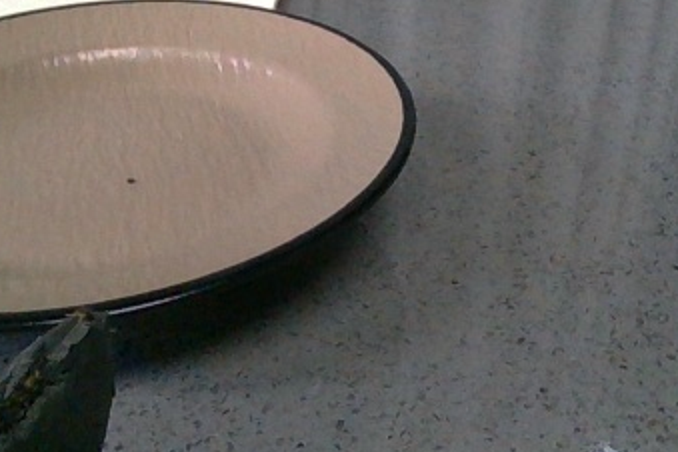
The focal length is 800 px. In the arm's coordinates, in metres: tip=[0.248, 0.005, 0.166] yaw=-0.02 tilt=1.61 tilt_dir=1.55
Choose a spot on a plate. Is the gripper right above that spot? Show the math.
Plate: pixel (19, 171)
Where the gripper would land: below the picture
Offset right in the picture ≈ -0.137 m
Offset up in the picture ≈ 0.183 m
Picture right, in the arm's axes = (cos(yaw), sin(yaw)) = (cos(-0.02), sin(-0.02)) = (1.000, -0.020)
Picture up, in the arm's axes = (-sin(yaw), cos(yaw)) = (0.020, 1.000)
Move = offset right · picture right + offset up · picture up = -0.137 · (1.000, -0.020) + 0.183 · (0.020, 1.000) = (-0.133, 0.186) m
Target = tip + move = (0.248, 0.005) + (-0.133, 0.186) = (0.115, 0.191) m
Distance to move = √((-0.133)² + 0.186²) = 0.229 m
Lined up (within 0.02 m)? 0.229 ≥ 0.02, so no
